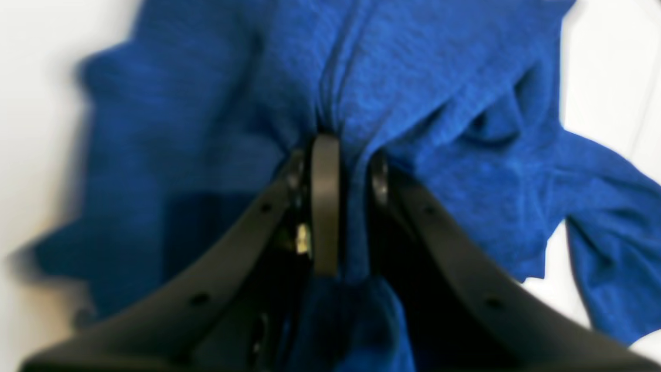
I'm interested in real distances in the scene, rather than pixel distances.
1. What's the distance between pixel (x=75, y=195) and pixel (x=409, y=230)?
5.8 in
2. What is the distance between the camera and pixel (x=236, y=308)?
2.3 in
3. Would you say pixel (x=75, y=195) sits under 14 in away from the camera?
Yes
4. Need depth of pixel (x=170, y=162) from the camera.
5.2 in
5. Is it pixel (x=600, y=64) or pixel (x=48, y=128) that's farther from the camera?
Pixel (x=600, y=64)
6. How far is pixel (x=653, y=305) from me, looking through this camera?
6.5 in
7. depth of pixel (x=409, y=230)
3.1 in
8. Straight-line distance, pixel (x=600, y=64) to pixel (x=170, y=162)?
9.5 in
